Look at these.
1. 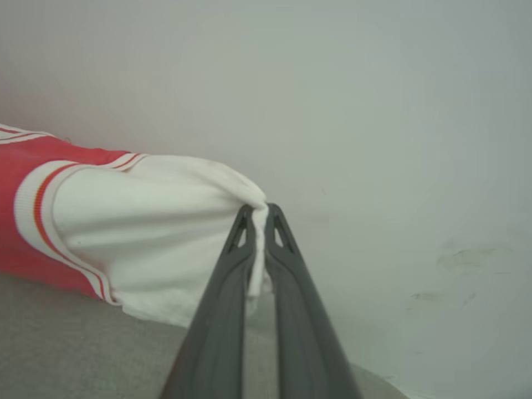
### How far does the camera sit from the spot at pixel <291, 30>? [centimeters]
22.0 centimeters

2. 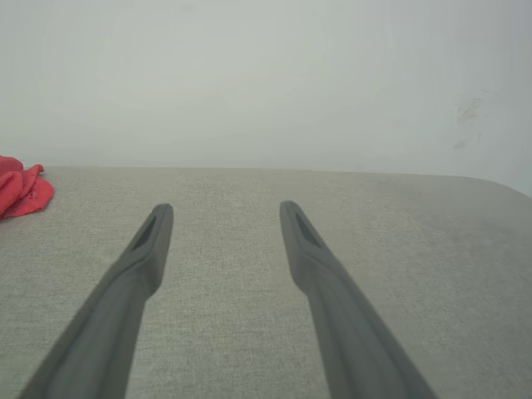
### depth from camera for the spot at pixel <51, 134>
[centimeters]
53.4 centimeters

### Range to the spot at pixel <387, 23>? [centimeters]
58.4 centimeters

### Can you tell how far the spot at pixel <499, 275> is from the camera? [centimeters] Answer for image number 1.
37.5 centimeters

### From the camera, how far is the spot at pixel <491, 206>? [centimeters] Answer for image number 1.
31.1 centimeters

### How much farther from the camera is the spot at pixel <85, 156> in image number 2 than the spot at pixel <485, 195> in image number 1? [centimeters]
26.9 centimeters

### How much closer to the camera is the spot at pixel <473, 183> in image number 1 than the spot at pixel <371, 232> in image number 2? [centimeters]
5.1 centimeters

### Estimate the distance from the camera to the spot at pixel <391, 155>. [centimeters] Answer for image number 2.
75.7 centimeters

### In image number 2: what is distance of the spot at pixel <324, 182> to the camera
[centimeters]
46.5 centimeters

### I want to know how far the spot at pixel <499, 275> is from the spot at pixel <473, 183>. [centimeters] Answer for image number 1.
17.8 centimeters

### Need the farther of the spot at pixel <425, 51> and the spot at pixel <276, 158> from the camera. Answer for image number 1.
The spot at pixel <276, 158>

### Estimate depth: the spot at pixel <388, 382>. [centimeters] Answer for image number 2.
5.1 centimeters

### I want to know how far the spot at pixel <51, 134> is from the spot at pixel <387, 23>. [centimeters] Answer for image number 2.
75.8 centimeters

